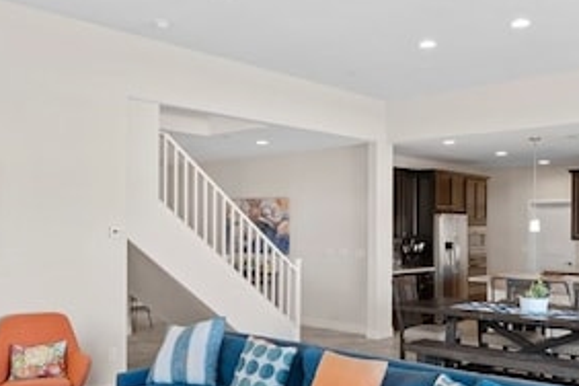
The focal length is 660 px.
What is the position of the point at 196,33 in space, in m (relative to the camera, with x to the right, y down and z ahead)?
(-0.81, -1.37, 5.76)

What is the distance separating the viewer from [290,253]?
9963 millimetres

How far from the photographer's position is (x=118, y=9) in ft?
16.9

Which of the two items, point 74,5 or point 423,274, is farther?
point 423,274

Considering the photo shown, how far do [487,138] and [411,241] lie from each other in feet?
7.52

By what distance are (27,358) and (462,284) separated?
24.8ft

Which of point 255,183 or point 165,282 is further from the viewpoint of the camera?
point 255,183

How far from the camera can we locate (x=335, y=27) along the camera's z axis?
5.55 metres

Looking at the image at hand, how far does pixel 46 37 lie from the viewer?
528 cm

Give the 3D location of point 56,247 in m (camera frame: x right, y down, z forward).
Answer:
(-1.89, 0.45, 5.33)

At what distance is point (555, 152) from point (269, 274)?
4.80 metres

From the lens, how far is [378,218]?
27.9 ft

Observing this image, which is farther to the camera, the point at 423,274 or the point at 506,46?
the point at 423,274

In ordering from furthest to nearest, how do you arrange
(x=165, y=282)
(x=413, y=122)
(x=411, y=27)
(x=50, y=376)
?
(x=413, y=122), (x=165, y=282), (x=411, y=27), (x=50, y=376)

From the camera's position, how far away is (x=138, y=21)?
546 centimetres

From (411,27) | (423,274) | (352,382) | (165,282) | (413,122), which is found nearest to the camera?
(352,382)

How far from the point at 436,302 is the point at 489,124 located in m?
2.39

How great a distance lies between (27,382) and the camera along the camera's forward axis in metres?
4.45

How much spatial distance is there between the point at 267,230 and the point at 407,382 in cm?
682

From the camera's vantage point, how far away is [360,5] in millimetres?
5001

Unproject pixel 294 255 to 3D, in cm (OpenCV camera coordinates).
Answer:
(8, 95, 989)

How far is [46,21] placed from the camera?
528 centimetres

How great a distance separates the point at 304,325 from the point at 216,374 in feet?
17.3
